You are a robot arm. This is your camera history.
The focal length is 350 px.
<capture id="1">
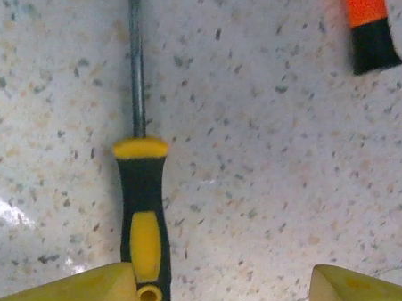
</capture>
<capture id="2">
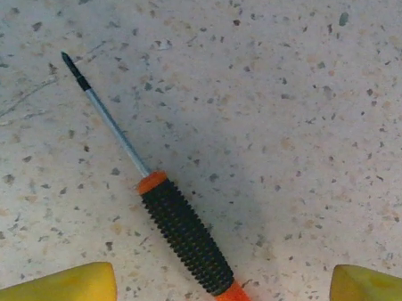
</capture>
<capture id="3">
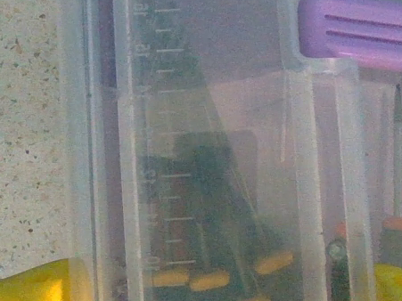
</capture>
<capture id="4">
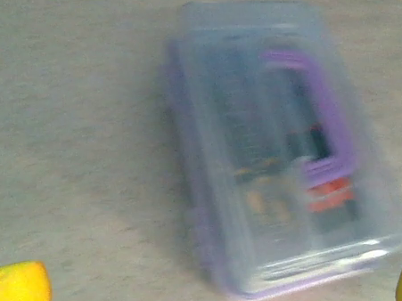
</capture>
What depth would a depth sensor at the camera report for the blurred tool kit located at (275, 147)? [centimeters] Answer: 27.8cm
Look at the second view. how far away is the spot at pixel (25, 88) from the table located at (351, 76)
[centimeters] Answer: 11.8cm
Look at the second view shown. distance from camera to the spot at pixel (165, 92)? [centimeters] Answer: 12.5cm
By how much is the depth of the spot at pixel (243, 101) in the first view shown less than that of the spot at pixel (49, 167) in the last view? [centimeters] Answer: 23.7cm
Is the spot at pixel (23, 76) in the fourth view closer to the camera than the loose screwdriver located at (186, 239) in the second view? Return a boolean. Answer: false
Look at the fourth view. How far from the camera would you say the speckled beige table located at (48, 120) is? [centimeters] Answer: 37.9cm
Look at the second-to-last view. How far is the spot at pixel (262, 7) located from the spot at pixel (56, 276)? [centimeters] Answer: 9.0cm
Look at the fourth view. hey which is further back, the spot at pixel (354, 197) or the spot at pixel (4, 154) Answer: the spot at pixel (4, 154)
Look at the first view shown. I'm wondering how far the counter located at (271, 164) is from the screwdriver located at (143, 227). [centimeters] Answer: 5.0cm
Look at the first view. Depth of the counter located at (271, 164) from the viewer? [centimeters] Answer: 12.5cm
